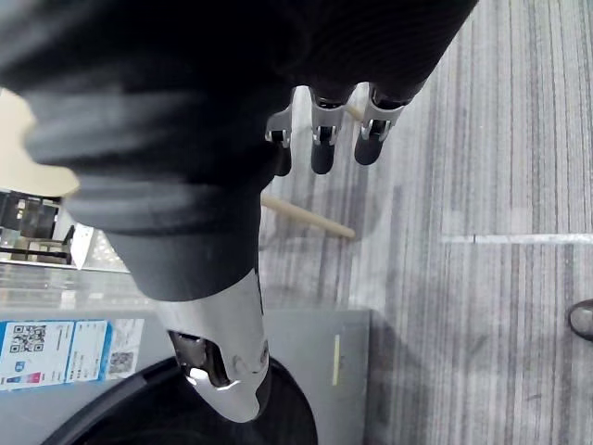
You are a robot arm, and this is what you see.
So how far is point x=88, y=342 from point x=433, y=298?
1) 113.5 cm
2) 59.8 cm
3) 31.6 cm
2
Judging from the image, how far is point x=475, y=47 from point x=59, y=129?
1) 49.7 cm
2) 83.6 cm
2
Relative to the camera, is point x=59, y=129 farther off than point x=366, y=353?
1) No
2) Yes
1
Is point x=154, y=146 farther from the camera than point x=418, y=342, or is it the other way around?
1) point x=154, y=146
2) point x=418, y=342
2
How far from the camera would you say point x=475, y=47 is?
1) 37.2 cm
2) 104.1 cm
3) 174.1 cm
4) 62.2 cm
4
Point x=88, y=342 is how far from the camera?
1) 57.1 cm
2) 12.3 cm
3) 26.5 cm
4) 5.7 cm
3
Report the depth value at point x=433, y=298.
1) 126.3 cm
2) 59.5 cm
2
